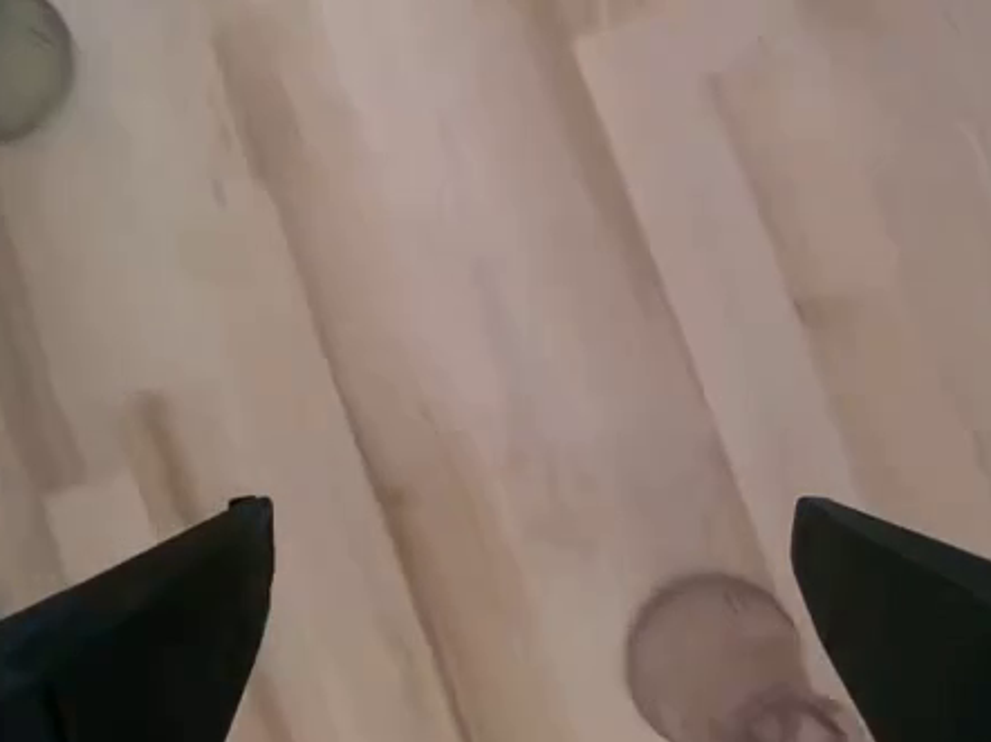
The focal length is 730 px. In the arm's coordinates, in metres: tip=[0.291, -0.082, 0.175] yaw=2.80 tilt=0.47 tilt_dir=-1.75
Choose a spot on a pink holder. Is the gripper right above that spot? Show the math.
Pink holder: at (720, 671)
Going straight down, the gripper lands at: (541, 509)
Offset right in the image ≈ 0.070 m
Offset up in the image ≈ -0.065 m
Image right, in the arm's axes = (cos(yaw), sin(yaw)) = (cos(2.80), sin(2.80)) = (-0.942, 0.335)
Image up, in the arm's axes = (-sin(yaw), cos(yaw)) = (-0.335, -0.942)
Move = offset right · image right + offset up · image up = 0.070 · (-0.942, 0.335) + (-0.065) · (-0.335, -0.942) = (-0.044, 0.085) m
Target = tip + move = (0.291, -0.082) + (-0.044, 0.085) = (0.247, 0.003) m
Distance to move = √((-0.044)² + 0.085²) = 0.096 m
Lined up (within 0.02 m)? 0.096 ≥ 0.02, so no
